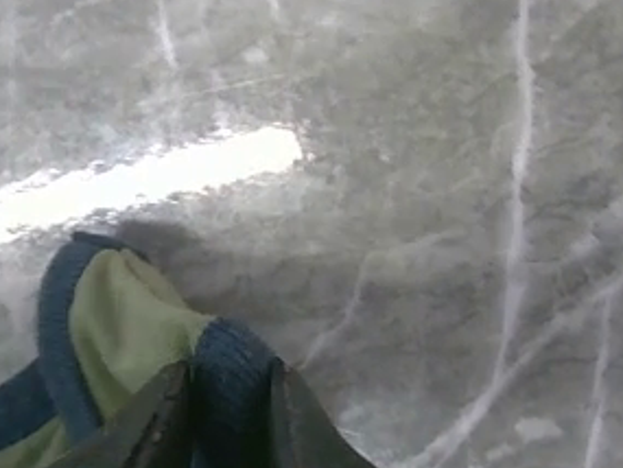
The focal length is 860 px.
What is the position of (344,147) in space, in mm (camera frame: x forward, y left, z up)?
(185, -7, 18)

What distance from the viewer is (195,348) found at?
6.05 inches

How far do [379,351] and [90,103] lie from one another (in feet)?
0.279

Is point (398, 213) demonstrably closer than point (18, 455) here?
Yes

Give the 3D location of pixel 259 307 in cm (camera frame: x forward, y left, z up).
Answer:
(19.2, 1.2, -1.7)

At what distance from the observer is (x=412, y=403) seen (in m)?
0.189

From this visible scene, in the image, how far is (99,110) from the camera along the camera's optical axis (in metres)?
0.193

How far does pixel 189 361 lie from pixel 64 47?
82 mm

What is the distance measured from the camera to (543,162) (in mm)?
179

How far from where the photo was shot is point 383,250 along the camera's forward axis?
18.6 cm

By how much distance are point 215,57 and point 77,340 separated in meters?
0.068

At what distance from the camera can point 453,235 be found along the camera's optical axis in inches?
7.23

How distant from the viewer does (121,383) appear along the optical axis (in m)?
0.178

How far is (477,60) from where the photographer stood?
17.9 cm

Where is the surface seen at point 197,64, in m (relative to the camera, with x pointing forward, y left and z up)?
(0.188, 0.025, 0.037)

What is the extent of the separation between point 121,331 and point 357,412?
0.056 metres

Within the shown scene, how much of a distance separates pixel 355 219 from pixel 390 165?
1.4cm

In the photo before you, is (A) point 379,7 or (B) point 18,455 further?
(B) point 18,455

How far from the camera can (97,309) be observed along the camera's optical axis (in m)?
0.178

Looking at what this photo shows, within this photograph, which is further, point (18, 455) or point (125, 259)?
point (18, 455)

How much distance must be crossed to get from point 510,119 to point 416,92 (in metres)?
0.020
